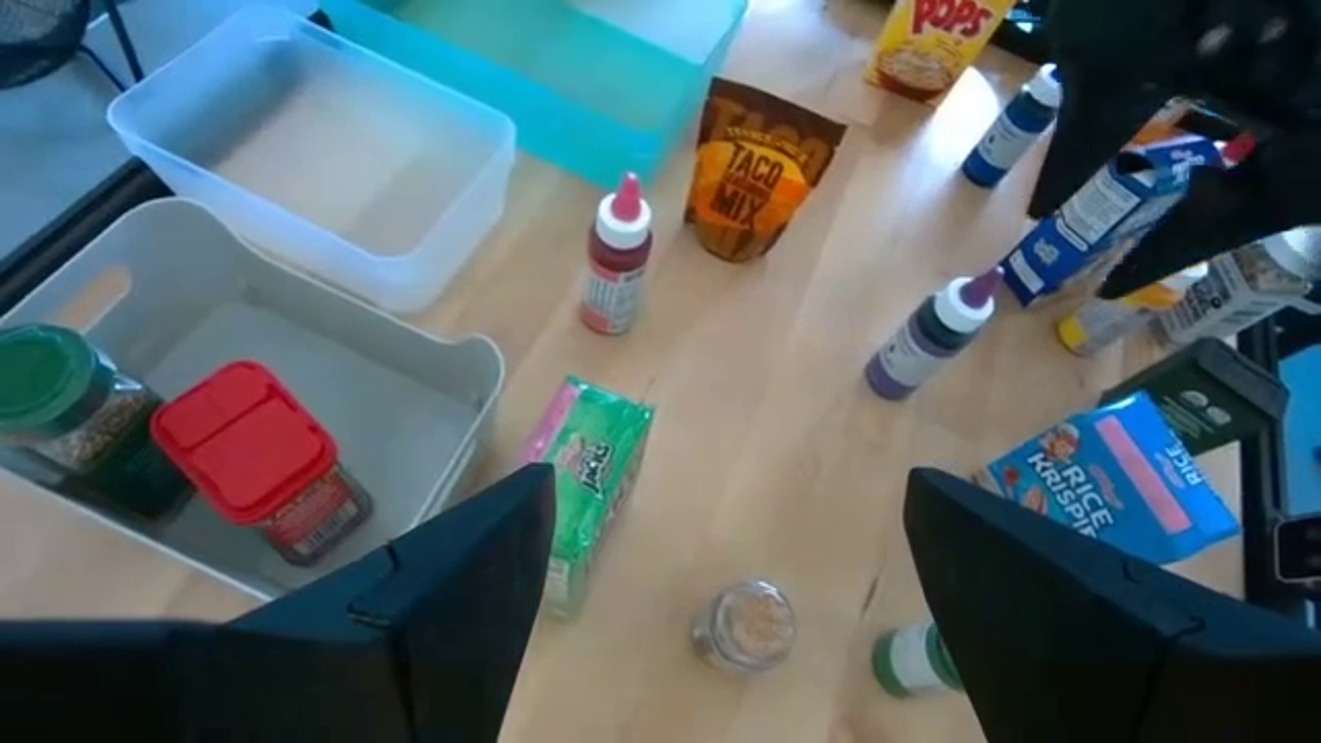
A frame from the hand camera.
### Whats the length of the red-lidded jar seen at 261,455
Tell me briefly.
3.8 in.

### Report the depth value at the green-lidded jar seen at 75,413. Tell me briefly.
Approximately 9.5 in.

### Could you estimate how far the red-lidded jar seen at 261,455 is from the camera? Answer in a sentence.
I'd estimate 10.5 in.

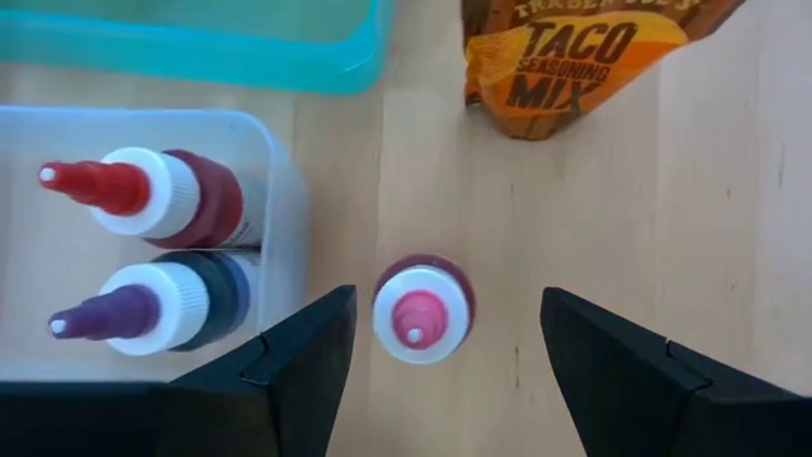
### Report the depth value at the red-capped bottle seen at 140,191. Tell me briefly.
Approximately 4.7 in.

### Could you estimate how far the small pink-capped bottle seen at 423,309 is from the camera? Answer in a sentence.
I'd estimate 4.4 in.

